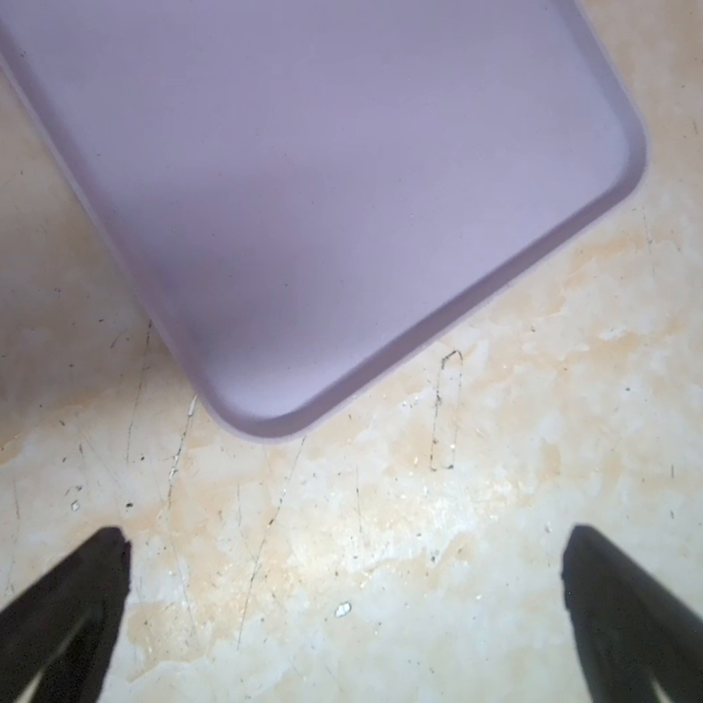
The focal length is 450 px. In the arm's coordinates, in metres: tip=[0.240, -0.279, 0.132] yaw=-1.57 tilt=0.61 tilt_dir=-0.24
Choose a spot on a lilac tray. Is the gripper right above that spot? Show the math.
Lilac tray: pixel (337, 116)
Where the gripper would land: (298, 447)
Gap right in the picture ≈ 0.018 m
Gap up in the picture ≈ 0.153 m
Picture right, in the arm's axes = (cos(yaw), sin(yaw)) = (cos(-1.57), sin(-1.57)) = (0.001, -1.000)
Picture up, in the arm's axes = (-sin(yaw), cos(yaw)) = (1.000, 0.001)
Move = gap right × picture right + gap up × picture up = 0.018 × (0.001, -1.000) + 0.153 × (1.000, 0.001) = (0.153, -0.018) m
Target = tip + move = (0.240, -0.279) + (0.153, -0.018) = (0.393, -0.297) m
Distance to move = √(0.153² + (-0.018)²) = 0.154 m
Lined up (within 0.02 m)? 0.154 ≥ 0.02, so no
